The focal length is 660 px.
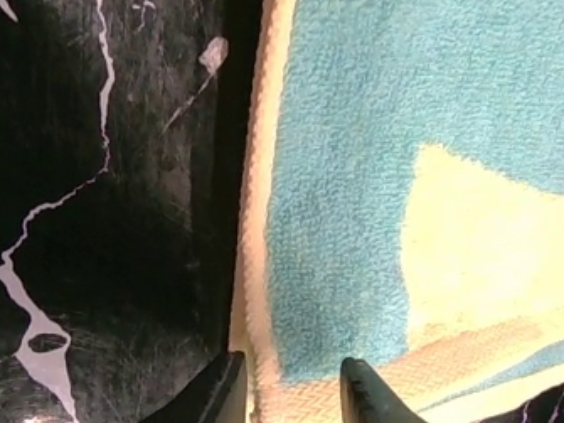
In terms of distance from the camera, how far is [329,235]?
15.2 cm

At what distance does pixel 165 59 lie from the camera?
12.2 cm

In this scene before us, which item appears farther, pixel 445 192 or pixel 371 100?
pixel 445 192

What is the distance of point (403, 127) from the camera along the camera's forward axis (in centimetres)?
14.9

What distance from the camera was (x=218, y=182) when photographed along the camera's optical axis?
138 mm

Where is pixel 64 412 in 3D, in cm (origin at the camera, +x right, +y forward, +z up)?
(-4.8, 14.1, -4.4)

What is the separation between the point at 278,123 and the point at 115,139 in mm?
31

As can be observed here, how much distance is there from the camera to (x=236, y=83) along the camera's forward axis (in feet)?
0.430

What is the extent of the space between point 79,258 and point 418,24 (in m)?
0.083

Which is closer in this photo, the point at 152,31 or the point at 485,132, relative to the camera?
the point at 152,31

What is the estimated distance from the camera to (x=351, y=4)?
129 millimetres

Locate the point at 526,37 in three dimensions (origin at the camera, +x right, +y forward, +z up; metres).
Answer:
(0.057, 0.156, 0.040)

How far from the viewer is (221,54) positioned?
4.99 inches

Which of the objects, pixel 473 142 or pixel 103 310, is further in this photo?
pixel 473 142

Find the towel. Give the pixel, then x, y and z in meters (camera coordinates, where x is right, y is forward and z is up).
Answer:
[517,83], at (0.057, 0.161, 0.031)

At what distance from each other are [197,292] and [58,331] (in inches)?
1.21

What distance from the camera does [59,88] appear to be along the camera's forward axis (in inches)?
4.50
